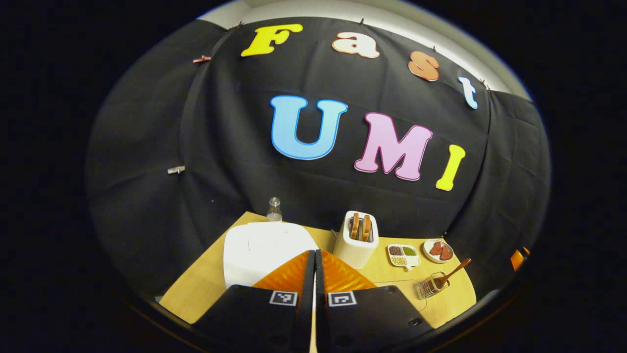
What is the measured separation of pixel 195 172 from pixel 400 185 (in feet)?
3.411

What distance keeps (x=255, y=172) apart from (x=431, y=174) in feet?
2.817

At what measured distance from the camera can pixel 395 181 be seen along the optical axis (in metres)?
0.672

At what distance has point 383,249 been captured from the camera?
58.9 cm

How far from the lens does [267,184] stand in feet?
2.290

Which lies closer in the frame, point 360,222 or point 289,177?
point 360,222

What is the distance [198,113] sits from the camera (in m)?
0.553

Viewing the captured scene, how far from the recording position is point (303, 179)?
2.300 ft

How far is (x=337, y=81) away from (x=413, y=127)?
0.409 meters

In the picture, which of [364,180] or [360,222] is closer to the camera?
[360,222]

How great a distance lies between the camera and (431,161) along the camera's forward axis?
0.612 m

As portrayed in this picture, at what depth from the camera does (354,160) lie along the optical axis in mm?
659

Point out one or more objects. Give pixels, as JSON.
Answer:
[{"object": "spoon", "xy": [455, 272]}, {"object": "white rice cooker", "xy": [259, 245]}, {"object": "holder", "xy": [427, 289]}]

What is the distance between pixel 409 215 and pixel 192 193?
1.189 metres

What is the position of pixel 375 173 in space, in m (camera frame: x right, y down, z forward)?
(0.271, -0.034, 0.671)

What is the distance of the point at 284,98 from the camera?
1.908 ft

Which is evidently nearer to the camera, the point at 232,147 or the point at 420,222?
the point at 232,147

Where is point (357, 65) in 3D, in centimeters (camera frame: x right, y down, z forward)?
(18.8, -57.8, 49.5)
